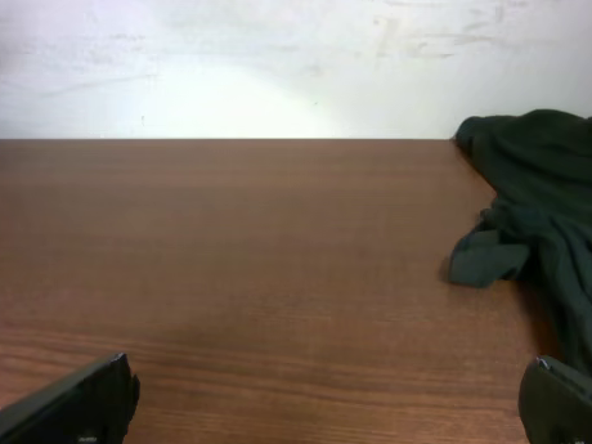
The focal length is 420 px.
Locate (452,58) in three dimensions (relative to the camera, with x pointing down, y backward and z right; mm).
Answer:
(-211, -524, 202)

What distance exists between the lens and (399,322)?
306mm

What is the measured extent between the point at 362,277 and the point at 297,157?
0.26m

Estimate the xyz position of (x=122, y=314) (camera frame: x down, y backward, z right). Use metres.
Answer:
(0.074, -0.341, -0.136)

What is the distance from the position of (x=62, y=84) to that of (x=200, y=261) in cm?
42.8

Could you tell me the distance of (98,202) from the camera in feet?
1.65

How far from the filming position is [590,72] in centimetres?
50.4

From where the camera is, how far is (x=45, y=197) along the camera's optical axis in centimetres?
52.2

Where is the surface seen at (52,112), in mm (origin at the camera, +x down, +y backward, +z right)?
(-168, -666, -372)

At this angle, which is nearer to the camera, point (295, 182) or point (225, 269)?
point (225, 269)

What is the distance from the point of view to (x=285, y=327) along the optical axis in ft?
1.03

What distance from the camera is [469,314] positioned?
0.30 metres

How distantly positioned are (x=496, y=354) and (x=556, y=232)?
118mm

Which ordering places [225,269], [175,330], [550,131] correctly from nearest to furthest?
1. [175,330]
2. [225,269]
3. [550,131]

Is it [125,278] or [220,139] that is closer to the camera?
[125,278]

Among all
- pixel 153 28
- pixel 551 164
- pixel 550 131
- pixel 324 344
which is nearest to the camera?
pixel 324 344

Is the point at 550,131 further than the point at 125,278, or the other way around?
the point at 550,131

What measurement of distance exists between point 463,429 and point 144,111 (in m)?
0.59

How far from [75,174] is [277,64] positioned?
1.002 feet

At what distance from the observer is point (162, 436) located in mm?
251

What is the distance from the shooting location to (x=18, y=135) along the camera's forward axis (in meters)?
0.70

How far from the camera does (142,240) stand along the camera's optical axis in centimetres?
42.9

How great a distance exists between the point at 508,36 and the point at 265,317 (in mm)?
454
